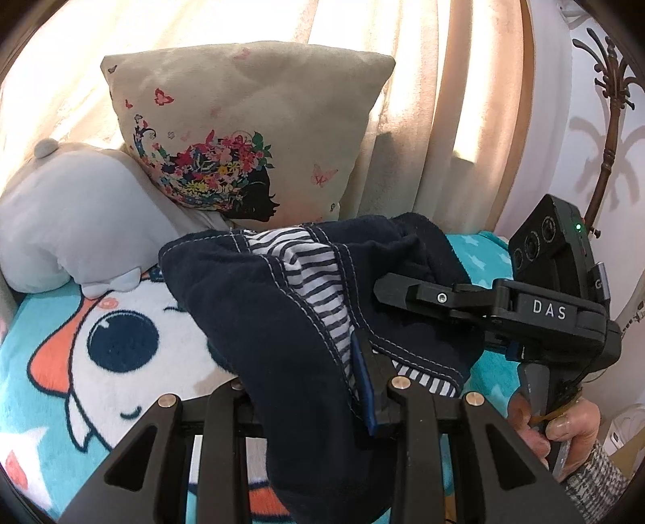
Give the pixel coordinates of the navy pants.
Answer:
(250, 298)

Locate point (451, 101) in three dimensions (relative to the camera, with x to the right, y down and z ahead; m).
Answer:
(0.260, -0.334, 0.352)

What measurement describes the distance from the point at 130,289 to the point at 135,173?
0.505 feet

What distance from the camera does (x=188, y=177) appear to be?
265 millimetres

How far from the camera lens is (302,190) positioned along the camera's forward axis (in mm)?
325

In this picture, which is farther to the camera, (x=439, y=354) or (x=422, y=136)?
(x=422, y=136)

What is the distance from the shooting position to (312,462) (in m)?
0.068

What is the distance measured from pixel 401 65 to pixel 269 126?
270 mm

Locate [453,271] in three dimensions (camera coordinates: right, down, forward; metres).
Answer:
(0.084, 0.000, 0.139)

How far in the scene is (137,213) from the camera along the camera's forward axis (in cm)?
24.7

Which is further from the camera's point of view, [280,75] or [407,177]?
[407,177]

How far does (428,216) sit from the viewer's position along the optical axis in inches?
20.58

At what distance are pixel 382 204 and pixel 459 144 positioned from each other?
256 mm

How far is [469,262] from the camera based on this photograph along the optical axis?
43.4 centimetres

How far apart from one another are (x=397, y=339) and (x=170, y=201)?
32.9cm

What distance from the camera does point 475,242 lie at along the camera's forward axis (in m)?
0.529

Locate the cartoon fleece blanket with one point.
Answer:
[48,347]

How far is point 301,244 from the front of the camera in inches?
4.61

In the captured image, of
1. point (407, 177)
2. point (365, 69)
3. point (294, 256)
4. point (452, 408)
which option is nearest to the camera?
point (452, 408)
